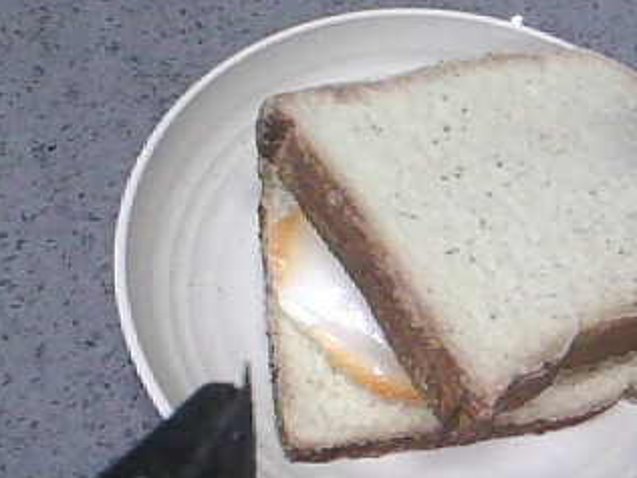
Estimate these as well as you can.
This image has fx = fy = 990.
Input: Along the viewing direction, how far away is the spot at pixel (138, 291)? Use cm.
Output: 28.6 centimetres, roughly.
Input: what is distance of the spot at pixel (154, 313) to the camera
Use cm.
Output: I'd say 28.9 centimetres.
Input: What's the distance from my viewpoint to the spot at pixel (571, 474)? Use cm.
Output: It's about 28.5 centimetres away.
